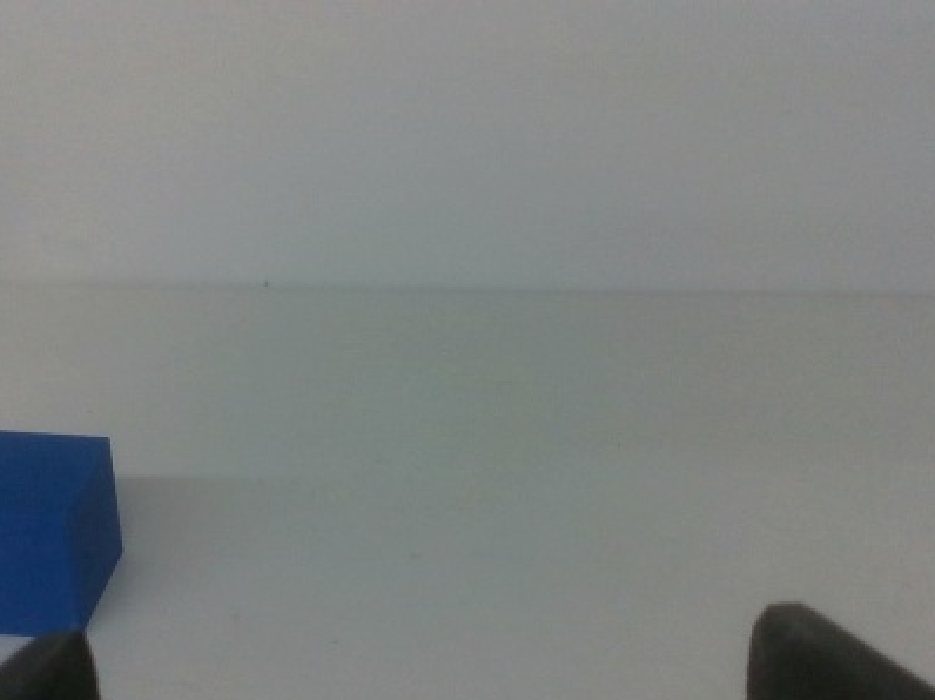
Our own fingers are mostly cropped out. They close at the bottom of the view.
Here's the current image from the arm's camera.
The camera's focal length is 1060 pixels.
### Is the blue cube at 15,529 sitting left or right of the fingertips? Answer in a sentence.
To center on the blue cube at 15,529, the arm must translate left.

### Along the gripper's pointing direction, how far is the fingertip plane from the blue cube at 15,529 in millimetres? Answer in a sentence.
The approach-axis offset between the TCP and the blue cube at 15,529 is 208 mm.

